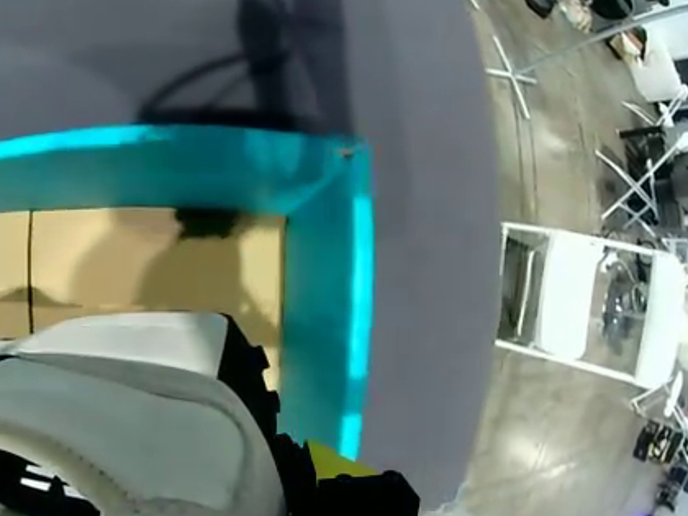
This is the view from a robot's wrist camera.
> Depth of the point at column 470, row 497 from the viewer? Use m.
1.388 metres.
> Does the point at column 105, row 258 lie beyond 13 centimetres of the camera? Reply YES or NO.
YES.
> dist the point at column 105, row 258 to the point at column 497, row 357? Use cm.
151.6 centimetres.
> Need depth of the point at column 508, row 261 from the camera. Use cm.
140.1 centimetres.
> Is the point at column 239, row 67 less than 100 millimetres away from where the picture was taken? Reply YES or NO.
NO.
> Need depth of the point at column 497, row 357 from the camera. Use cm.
138.6 centimetres.
